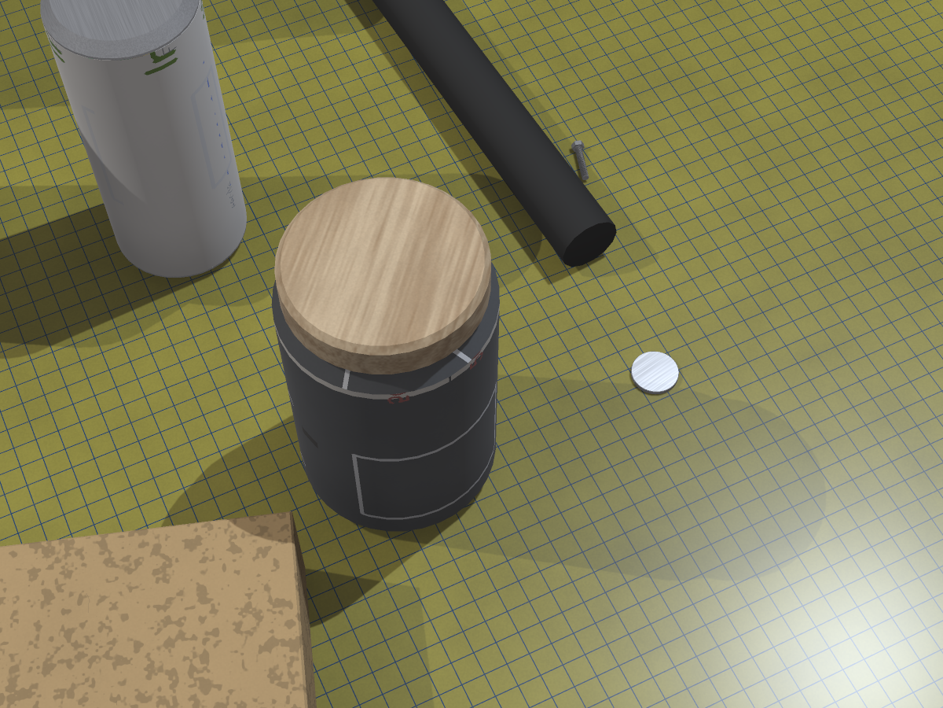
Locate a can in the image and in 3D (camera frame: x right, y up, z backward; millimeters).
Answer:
[152, 127], at (-110, 78, -526)

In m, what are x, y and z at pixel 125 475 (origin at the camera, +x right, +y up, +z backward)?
(-0.128, -0.045, -0.561)

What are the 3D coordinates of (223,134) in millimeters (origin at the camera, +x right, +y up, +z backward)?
(-92, 81, -562)

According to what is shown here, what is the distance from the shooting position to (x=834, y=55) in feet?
2.196

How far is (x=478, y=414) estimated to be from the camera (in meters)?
0.500

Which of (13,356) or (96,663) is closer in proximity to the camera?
(96,663)

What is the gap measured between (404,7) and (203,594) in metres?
0.286

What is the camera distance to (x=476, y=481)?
541mm

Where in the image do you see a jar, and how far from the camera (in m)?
(390, 350), 0.446 m

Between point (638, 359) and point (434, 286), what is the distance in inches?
5.93

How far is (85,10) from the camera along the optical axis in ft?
1.644

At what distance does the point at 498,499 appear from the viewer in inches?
21.89

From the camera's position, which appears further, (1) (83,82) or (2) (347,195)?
(1) (83,82)

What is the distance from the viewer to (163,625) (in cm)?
48.0

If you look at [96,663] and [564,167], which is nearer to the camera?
[96,663]

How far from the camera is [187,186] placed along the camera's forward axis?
1.833ft

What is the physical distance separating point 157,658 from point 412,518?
0.345 feet

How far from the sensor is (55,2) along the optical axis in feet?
1.650

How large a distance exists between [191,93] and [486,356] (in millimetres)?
144
